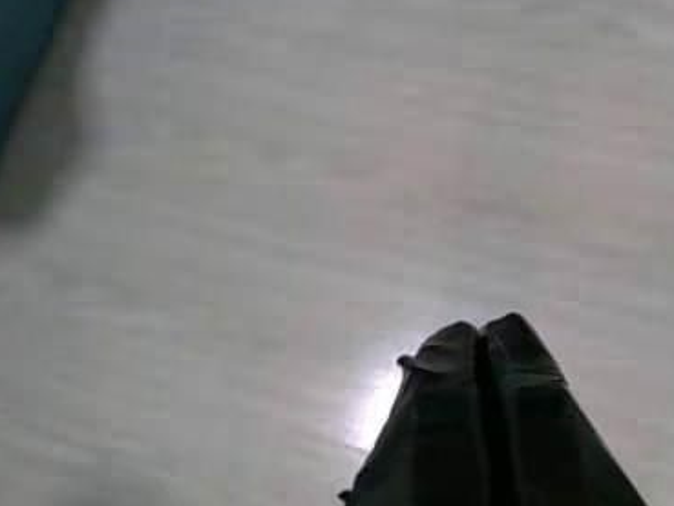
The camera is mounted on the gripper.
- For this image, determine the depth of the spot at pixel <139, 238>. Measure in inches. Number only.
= 31.9
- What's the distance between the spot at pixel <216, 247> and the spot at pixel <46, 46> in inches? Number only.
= 12.5
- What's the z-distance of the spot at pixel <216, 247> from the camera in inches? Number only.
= 30.9
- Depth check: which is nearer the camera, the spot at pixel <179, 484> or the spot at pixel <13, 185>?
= spot at pixel <179, 484>
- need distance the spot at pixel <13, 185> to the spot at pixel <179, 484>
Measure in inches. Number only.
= 15.7
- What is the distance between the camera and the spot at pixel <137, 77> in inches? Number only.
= 34.0
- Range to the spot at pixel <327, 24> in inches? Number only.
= 32.7
